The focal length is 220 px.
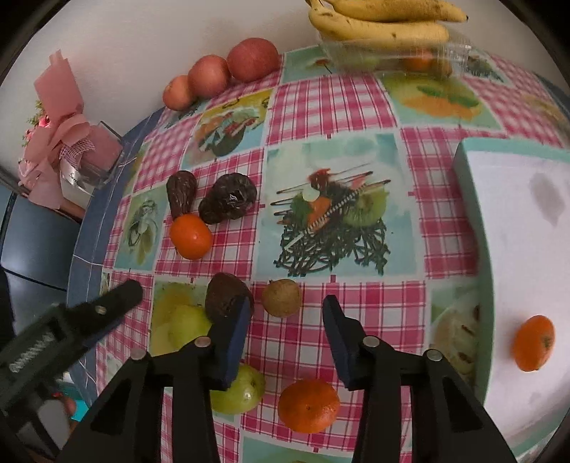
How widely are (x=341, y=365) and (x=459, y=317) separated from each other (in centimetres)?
9.1

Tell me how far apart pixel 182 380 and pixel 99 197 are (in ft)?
1.797

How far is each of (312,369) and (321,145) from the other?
172 millimetres

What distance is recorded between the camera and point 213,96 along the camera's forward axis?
28.5 centimetres

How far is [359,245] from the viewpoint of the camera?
139mm

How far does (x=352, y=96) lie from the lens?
174mm

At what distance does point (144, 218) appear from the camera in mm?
246

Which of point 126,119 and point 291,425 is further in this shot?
point 126,119

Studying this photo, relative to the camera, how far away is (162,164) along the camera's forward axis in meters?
0.265

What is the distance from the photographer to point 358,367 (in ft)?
0.220

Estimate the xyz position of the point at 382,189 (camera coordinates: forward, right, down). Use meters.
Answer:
(0.143, 0.071, -0.040)

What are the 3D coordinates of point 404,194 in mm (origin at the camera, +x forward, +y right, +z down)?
(136, 86, -36)

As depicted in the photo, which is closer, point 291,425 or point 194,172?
point 291,425

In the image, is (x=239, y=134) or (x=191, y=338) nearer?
(x=191, y=338)

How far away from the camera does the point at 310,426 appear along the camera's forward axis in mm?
90

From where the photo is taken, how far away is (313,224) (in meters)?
0.156

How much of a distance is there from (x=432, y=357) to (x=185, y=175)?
234 millimetres

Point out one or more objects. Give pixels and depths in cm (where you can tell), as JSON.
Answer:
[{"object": "clear plastic box", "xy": [392, 57]}, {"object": "orange mandarin", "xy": [308, 409], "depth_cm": 9.3}, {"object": "pink wrapped bouquet", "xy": [60, 135]}, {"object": "dark brown wrinkled fruit", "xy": [228, 295], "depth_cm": 13.5}, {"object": "small brownish round fruit", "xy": [281, 297], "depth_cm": 12.5}]
